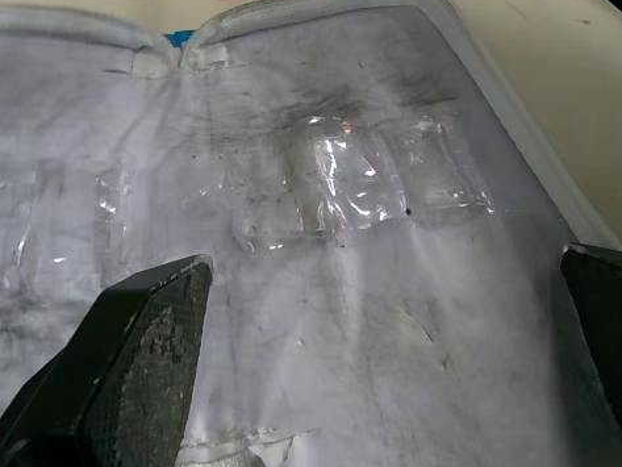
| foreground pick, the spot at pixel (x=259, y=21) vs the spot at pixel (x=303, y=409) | The spot at pixel (x=303, y=409) |
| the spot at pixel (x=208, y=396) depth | 9.3 cm |
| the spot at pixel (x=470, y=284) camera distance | 9.9 cm |
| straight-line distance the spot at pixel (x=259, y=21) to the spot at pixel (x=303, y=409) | 12.3 cm |
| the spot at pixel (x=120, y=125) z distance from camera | 13.8 cm |
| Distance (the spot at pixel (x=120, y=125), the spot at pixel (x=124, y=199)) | 2.8 cm |
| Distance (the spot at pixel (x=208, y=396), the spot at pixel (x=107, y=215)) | 4.8 cm |
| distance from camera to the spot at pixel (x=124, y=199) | 12.0 cm |
